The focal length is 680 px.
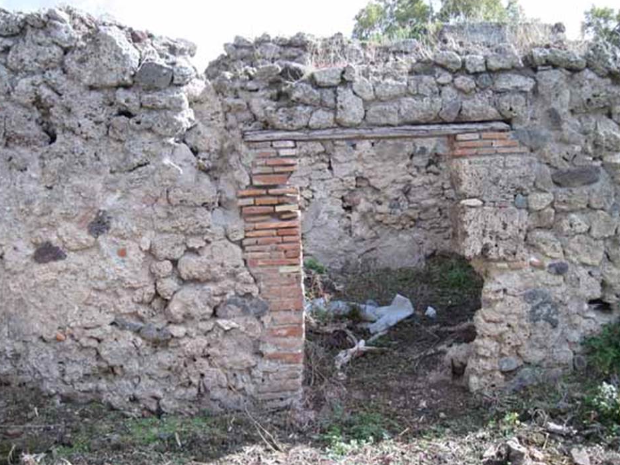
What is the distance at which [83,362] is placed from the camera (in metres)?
4.76

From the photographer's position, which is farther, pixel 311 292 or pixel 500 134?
pixel 311 292

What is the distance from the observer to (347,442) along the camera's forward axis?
4551 millimetres

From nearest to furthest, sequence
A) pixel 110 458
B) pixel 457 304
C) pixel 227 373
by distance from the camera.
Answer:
1. pixel 110 458
2. pixel 227 373
3. pixel 457 304

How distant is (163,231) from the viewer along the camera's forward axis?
4.78 m

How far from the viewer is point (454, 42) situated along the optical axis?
520 centimetres

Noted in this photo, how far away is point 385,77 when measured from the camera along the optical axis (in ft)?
16.4

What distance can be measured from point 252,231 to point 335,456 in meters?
1.62

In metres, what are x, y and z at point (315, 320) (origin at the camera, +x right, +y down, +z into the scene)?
(0.06, 0.86, 6.69)

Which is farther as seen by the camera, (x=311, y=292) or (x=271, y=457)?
(x=311, y=292)

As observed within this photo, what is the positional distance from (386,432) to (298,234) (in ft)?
4.90

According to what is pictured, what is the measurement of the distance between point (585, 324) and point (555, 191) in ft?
3.40

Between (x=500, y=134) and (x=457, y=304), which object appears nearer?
(x=500, y=134)

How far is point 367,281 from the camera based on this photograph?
28.2 feet

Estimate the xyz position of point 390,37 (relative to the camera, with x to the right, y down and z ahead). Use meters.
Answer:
(1.04, -2.52, 8.87)

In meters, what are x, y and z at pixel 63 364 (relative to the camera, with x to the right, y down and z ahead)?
(-1.71, 0.92, 4.74)

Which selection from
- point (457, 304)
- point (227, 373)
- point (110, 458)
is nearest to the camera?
point (110, 458)

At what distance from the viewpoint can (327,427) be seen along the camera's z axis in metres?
4.72

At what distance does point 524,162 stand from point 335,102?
146 centimetres

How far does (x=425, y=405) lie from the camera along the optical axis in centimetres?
515

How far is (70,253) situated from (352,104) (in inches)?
87.9

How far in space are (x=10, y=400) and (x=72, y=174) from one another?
1576 millimetres

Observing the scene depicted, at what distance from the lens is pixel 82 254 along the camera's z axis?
4715 mm
